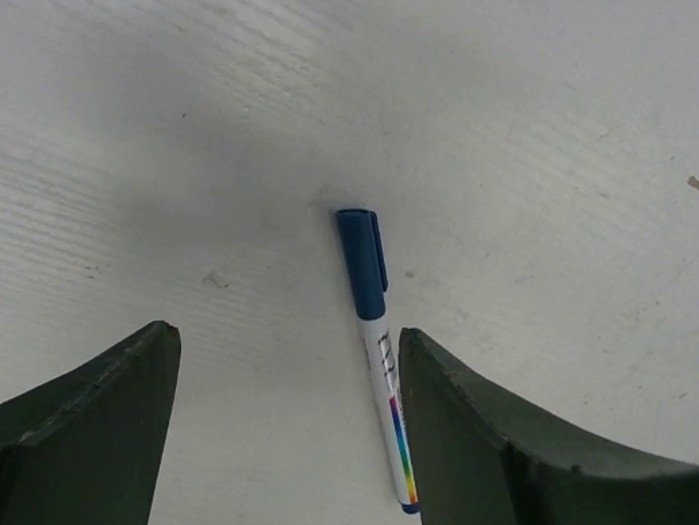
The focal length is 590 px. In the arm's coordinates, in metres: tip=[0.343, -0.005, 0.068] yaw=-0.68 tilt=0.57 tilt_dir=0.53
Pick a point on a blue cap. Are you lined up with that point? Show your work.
Blue cap: at (357, 223)
Going straight down, the gripper lands at: (254, 258)
Gap right in the image: about 0.035 m
Gap up in the image: about 0.012 m
Image right, in the arm's axes = (cos(yaw), sin(yaw)) = (cos(-0.68), sin(-0.68)) = (0.778, -0.629)
Image up, in the arm's axes = (-sin(yaw), cos(yaw)) = (0.629, 0.778)
Move = gap right * image right + gap up * image up = 0.035 * (0.778, -0.629) + 0.012 * (0.629, 0.778) = (0.035, -0.013) m
Target = tip + move = (0.343, -0.005) + (0.035, -0.013) = (0.378, -0.018) m
Distance to move = sqrt(0.035^2 + (-0.013)^2) = 0.037 m
Lined up (within 0.02 m)? 0.037 >= 0.02, so no
